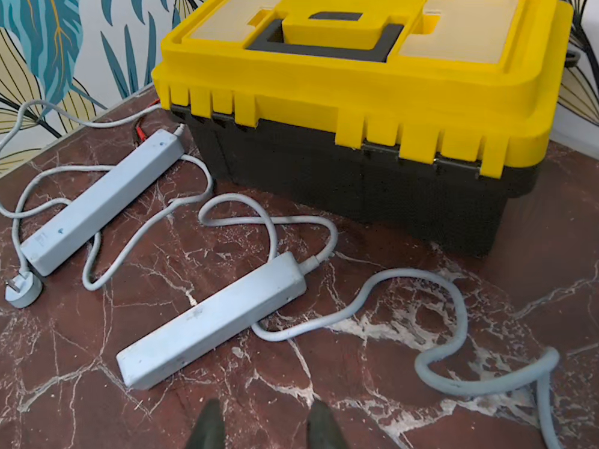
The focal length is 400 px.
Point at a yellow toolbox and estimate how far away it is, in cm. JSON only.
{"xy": [366, 98], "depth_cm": 30.7}
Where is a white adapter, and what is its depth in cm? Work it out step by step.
Location: (270, 287)
Edge pixels: (121, 377), (299, 268)
Size in pixels = √((299 - 121)² + (377 - 268)²) = 209 px
Physical size ≈ 17.2 cm
Distance from the camera = focal length · physical size / size in pixels = 400 · 17.2 / 209 = 32.9 cm
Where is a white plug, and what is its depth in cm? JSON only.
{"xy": [22, 289], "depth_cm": 45.9}
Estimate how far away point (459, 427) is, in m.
0.297
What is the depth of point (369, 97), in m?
0.305
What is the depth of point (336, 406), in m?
0.324
